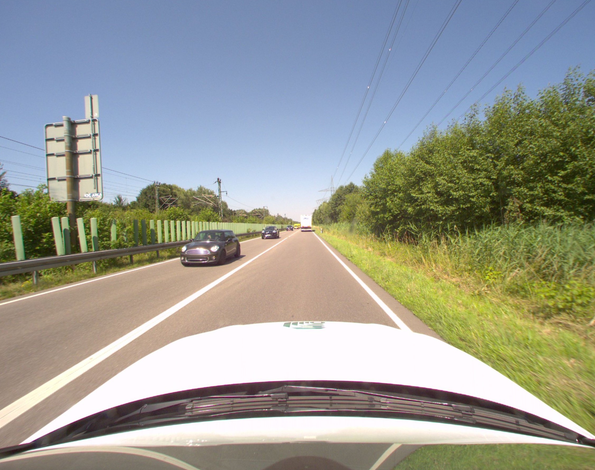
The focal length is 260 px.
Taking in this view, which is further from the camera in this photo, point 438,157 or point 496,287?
point 438,157

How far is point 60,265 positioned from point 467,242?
12009 mm

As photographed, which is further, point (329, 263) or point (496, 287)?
point (329, 263)

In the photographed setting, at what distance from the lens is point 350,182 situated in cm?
4809

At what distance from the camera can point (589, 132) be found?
7263mm

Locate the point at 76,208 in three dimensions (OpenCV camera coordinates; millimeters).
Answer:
(-8977, -1092, 10540)

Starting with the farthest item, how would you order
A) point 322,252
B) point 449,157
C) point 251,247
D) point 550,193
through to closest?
point 251,247 → point 322,252 → point 449,157 → point 550,193

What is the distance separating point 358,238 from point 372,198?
4194mm

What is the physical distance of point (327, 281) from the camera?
703 centimetres

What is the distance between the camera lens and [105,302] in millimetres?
5535

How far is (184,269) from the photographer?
31.3 feet

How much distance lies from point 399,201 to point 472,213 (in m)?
6.89

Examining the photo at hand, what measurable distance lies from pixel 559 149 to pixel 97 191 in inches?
667

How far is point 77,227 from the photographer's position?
29.9 feet

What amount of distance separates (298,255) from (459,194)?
292 inches

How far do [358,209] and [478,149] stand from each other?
21.7 meters

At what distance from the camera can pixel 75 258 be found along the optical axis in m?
8.46

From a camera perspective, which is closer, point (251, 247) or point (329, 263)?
point (329, 263)

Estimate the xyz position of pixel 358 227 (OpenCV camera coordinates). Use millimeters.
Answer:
(6412, -756, 26498)

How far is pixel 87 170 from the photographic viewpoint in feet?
34.4

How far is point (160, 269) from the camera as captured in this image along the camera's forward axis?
987 cm

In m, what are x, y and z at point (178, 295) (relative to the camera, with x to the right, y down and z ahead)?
(-2.70, 1.35, 5.95)

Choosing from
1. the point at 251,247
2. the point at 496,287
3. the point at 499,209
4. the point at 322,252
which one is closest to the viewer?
the point at 496,287
